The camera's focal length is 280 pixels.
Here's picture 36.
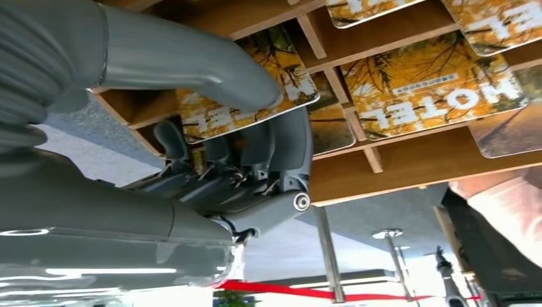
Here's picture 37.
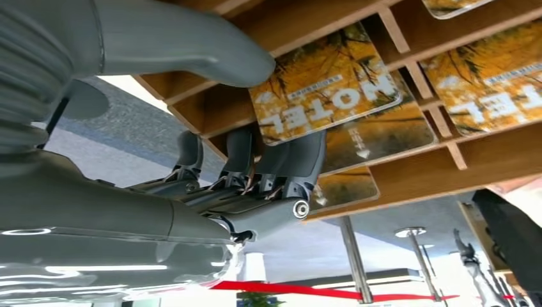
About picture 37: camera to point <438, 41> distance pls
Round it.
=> Roughly 9 cm.
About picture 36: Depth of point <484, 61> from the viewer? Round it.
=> Maybe 10 cm.
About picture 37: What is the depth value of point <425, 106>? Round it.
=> Roughly 10 cm from the viewpoint.
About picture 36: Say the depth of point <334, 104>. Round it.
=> That's 11 cm.
